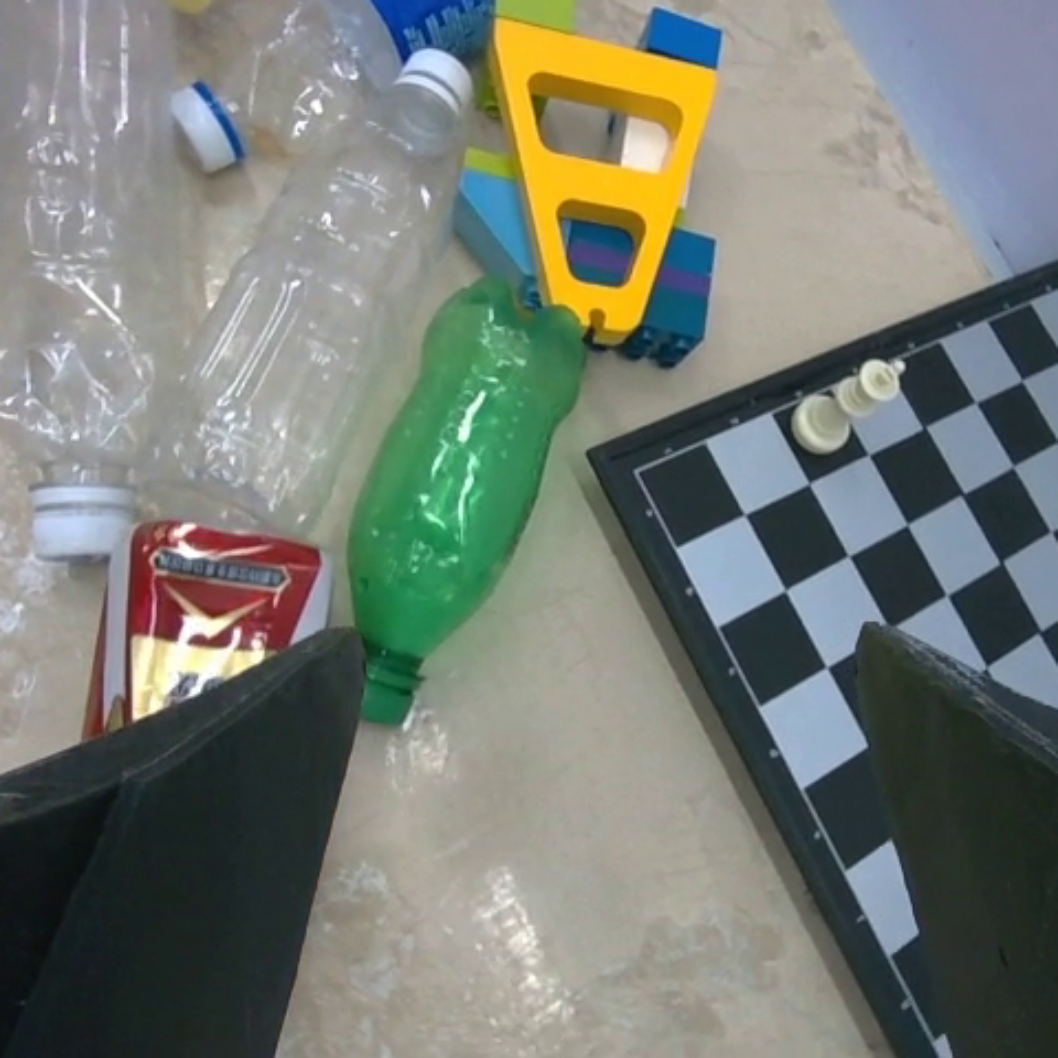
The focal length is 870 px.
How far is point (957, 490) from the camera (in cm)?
39.7
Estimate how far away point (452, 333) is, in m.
0.309
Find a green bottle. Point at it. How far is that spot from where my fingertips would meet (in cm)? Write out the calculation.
Where the fingertips would meet: at (606, 646), depth ≈ 14.9 cm
Green bottle: at (448, 497), depth ≈ 29.4 cm
Forward = object depth - fingertip depth = 29.4 - 14.9 = 14.5 cm
Right of the fingertips ≈ -5.5 cm
Down from the fingertips ≈ -3.3 cm
Distance = sqrt(forward^2 + right^2 + down^2) = sqrt(14.5^2 + (-5.5)^2 + (-3.3)^2) = 15.9 cm
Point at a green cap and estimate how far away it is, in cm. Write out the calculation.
Position in the image: (393, 673)
Edges: (391, 724), (393, 653)
Apparent size = sqrt((393 - 391)^2 + (724 - 653)^2) = 71 px
Real size ≈ 2.4 cm
Distance = focal length * real size / apparent size = 870 * 2.4 / 71 = 29.4 cm
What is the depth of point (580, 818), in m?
0.330
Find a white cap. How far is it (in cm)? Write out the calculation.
Position in the image: (80, 519)
Edges: (83, 486), (83, 558)
Apparent size = 558 - 486 = 72 px
Real size ≈ 2.4 cm
Distance = focal length * real size / apparent size = 870 * 2.4 / 72 = 29.0 cm
